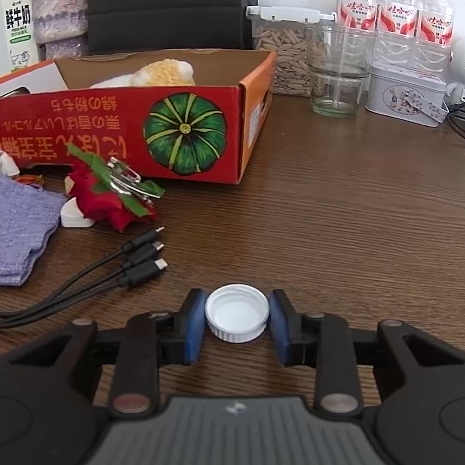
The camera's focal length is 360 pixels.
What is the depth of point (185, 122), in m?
0.23
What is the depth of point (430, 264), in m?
0.20
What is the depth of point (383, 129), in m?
0.39
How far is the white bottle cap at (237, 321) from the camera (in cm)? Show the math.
Actual size ≈ 2.6 cm
Endpoints: (237, 284), (237, 343)
Apparent size = 343 − 284 = 59 px
Depth = focal length × actual size ÷ apparent size = 360 × 2.6 ÷ 59 = 15.9 cm
